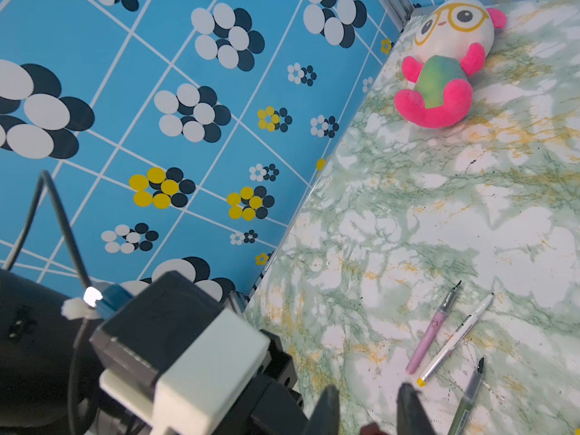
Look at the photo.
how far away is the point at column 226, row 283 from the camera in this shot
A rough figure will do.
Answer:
77 cm.
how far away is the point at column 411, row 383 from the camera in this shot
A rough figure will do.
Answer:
34 cm.
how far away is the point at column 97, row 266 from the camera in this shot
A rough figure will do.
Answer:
65 cm.
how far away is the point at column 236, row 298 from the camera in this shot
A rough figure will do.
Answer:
75 cm.
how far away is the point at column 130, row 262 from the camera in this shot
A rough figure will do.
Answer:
67 cm.
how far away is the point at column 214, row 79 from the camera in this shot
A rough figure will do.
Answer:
60 cm.
